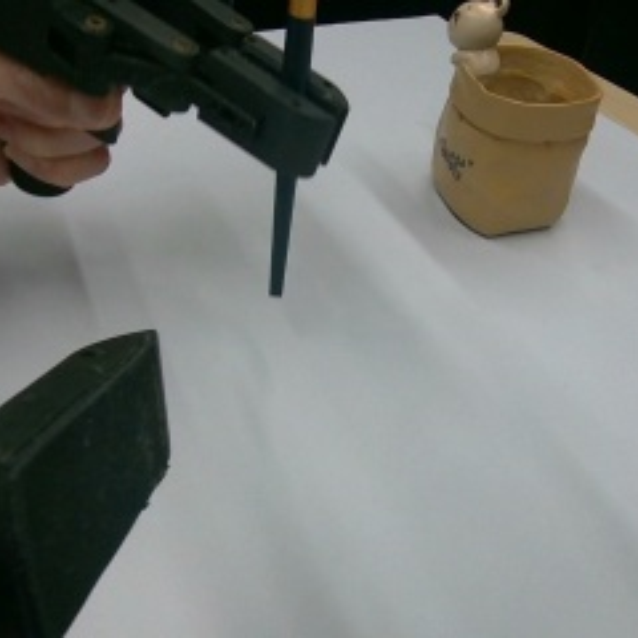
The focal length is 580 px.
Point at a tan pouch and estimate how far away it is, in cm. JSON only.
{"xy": [517, 112], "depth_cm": 26.3}
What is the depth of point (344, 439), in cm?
21.4
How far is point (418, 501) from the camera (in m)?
0.20
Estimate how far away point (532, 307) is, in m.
0.28
